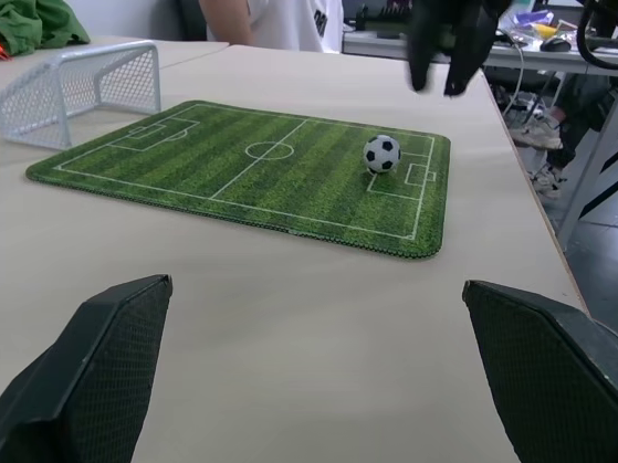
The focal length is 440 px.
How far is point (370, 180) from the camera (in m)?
0.257
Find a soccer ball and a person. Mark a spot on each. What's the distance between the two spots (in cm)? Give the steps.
Soccer ball: pixel (383, 153), depth ≈ 25.5 cm
Person: pixel (268, 22), depth ≈ 101.7 cm
Gap in the image plane ≈ 52.2 cm
Depth gap = 101.7 - 25.5 = 76.2 cm
Total distance = √(gap in the image plane² + depth gap²) = √(52.2² + 76.2²) = 92.4 cm
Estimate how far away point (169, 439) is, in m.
0.111
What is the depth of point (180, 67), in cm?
53.8
